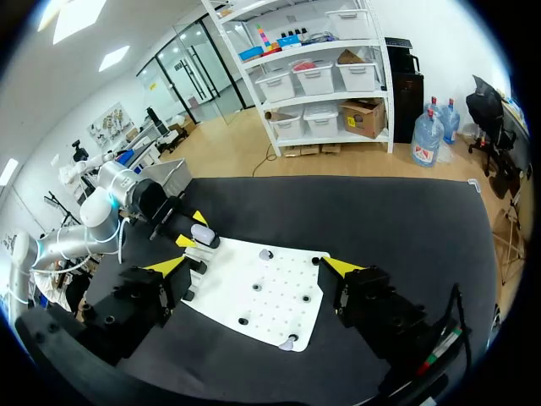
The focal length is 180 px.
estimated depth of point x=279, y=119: 1.5 m
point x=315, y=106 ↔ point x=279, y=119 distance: 0.4 m
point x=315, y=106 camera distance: 1.5 m
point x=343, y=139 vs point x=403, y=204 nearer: Point x=403, y=204
